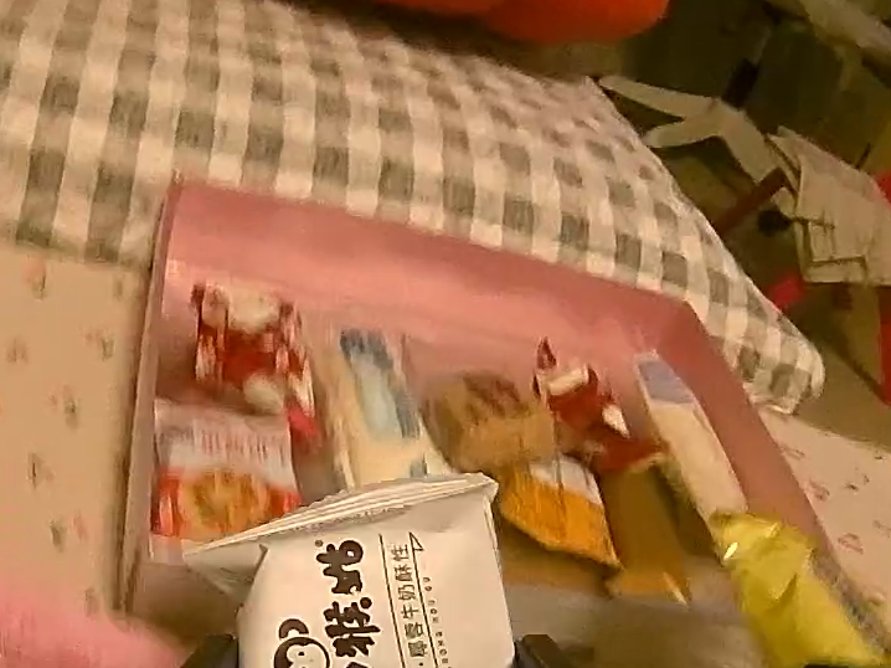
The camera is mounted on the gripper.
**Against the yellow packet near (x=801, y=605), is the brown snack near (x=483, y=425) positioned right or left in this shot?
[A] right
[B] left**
B

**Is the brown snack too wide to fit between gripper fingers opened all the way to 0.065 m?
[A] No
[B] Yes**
A

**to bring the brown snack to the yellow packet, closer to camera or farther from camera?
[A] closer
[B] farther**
A

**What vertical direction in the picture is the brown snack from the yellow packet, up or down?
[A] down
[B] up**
B

